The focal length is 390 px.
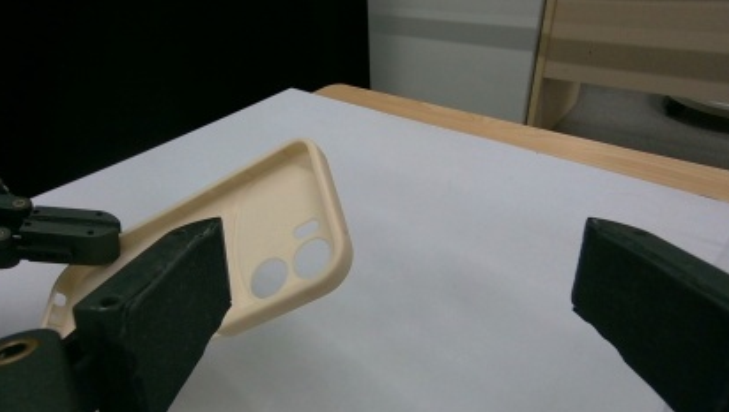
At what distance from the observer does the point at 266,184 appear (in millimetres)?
198

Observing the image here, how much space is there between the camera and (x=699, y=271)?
0.068m

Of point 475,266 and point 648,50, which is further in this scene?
point 648,50

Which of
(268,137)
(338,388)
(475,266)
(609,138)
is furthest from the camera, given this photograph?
(609,138)

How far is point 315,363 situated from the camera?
23.3cm

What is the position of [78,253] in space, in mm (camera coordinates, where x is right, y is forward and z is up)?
(-147, 197, -25)

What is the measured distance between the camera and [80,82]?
99.7 centimetres

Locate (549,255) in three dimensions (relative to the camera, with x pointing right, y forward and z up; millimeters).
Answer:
(139, 287, -37)

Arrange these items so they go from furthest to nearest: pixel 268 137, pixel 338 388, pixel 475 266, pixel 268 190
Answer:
pixel 268 137 > pixel 475 266 > pixel 338 388 > pixel 268 190

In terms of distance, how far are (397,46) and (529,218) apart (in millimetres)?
1542

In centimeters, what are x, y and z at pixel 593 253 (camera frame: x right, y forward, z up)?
(5.3, 8.8, -1.1)

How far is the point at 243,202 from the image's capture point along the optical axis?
200 mm

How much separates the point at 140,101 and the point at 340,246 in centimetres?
122.1

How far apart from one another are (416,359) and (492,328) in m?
0.054

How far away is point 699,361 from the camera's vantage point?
0.212 feet

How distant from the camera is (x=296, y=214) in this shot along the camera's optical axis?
18.7cm

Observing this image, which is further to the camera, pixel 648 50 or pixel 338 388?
pixel 648 50

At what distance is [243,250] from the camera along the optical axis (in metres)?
0.187

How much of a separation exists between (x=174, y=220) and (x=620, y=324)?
202mm

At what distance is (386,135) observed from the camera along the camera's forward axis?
469 millimetres

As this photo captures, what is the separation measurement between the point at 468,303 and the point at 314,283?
14.4cm

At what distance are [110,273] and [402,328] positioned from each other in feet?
0.567

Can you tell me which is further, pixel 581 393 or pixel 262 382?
pixel 262 382
